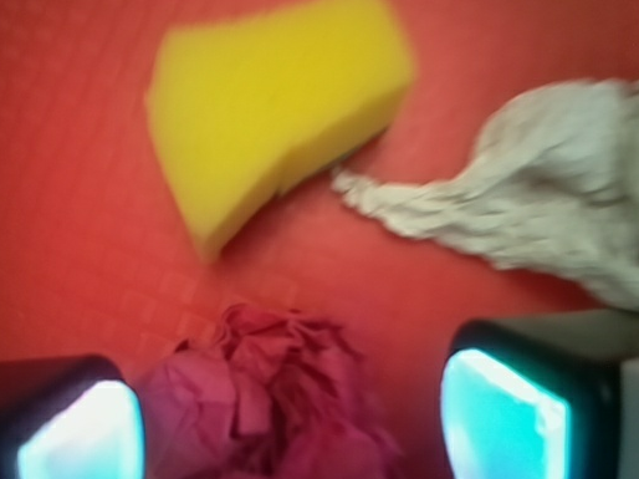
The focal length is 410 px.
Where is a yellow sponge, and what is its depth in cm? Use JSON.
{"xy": [277, 110], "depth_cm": 7.7}
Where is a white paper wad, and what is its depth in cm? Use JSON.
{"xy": [588, 203], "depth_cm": 9.4}
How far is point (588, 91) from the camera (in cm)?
9.1
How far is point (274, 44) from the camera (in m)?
0.080
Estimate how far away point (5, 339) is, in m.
0.105
